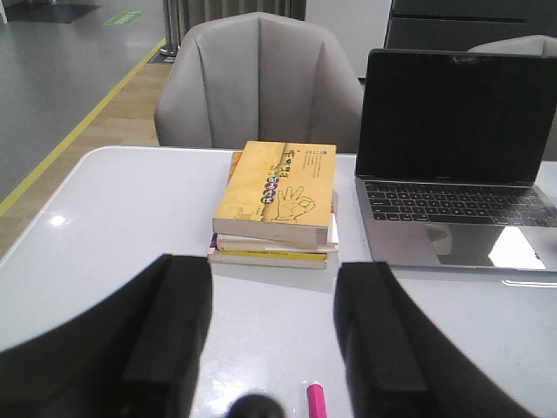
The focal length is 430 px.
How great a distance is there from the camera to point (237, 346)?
45.3cm

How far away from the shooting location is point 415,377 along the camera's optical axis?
0.071 m

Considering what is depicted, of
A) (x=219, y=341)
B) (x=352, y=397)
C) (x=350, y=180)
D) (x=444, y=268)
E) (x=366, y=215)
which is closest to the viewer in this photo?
(x=352, y=397)

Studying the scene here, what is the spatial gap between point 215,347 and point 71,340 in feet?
1.335

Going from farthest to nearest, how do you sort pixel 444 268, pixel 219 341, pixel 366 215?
pixel 366 215 → pixel 444 268 → pixel 219 341

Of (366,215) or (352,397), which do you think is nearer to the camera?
(352,397)

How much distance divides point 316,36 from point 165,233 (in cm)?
63.5

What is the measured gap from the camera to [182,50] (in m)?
0.973

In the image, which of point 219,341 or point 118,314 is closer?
point 118,314

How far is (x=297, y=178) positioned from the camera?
1.972 feet

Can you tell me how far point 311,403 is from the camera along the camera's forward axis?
0.390 m

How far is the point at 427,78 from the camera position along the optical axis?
0.651 m

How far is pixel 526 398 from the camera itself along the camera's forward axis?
41.3cm

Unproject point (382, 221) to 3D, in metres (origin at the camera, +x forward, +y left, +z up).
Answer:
(0.620, -0.150, -0.046)

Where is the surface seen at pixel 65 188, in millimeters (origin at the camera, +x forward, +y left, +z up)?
(681, 338, 2)

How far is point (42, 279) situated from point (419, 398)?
0.554 metres

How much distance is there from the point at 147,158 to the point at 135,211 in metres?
0.155

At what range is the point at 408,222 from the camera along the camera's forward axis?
62.0 centimetres

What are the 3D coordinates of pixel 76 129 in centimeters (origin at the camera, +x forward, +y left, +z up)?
(252.3, 119.2, 35.4)

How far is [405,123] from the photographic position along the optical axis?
26.77 inches

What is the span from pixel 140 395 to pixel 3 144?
2.713 metres

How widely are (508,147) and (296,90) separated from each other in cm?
49.5

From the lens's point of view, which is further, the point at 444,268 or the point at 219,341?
the point at 444,268
